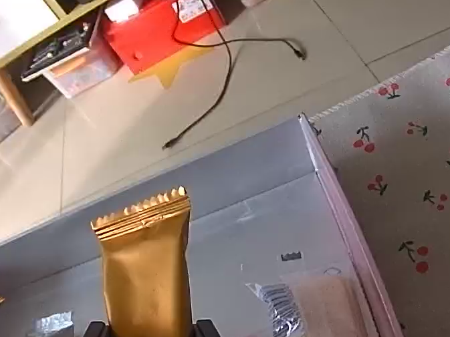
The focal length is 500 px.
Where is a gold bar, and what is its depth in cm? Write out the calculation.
Position in the image: (147, 287)
Opposite edges: (111, 334), (191, 327)
Size in the image = √((191 - 111)² + (334 - 327)²) = 80 px
Real size ≈ 2.1 cm
Distance = focal length · real size / size in the image = 500 · 2.1 / 80 = 13.1 cm
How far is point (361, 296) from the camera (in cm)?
21.1
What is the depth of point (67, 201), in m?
0.912
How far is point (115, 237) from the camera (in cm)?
14.5
